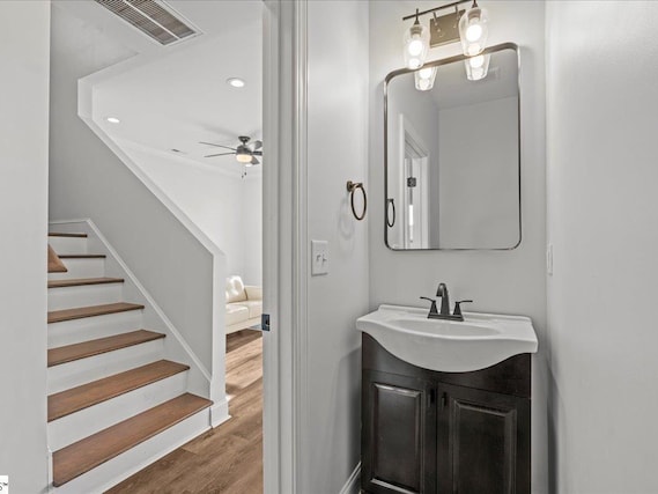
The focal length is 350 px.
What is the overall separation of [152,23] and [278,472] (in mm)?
2770

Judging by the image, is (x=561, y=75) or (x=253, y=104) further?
(x=253, y=104)

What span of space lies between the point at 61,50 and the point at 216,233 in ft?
12.2

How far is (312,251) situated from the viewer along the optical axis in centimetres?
133

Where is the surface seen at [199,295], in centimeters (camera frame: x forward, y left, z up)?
(251, 94, -35)

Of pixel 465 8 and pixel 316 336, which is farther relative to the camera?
pixel 465 8

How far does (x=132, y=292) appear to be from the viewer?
9.27ft

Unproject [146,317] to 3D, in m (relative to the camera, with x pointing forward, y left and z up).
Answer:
(2.74, 1.46, -0.56)

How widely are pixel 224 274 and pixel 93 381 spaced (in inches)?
40.8

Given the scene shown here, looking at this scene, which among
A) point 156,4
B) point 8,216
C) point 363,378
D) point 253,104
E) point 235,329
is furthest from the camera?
point 235,329

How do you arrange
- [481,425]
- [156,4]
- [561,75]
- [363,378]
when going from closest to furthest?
[561,75] → [481,425] → [363,378] → [156,4]

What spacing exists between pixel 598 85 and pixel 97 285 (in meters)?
3.12

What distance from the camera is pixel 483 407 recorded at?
136cm

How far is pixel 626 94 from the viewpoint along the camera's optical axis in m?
0.57

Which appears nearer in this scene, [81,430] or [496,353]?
[496,353]

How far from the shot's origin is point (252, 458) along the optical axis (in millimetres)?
2026

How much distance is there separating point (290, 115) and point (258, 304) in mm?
4100

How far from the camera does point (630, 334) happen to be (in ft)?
1.77

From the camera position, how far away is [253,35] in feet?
8.04

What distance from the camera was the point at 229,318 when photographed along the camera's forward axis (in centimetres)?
438

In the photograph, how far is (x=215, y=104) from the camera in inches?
146

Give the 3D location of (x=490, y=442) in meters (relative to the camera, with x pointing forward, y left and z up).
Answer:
(1.35, -0.62, -0.75)

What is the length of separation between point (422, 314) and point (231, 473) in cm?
135
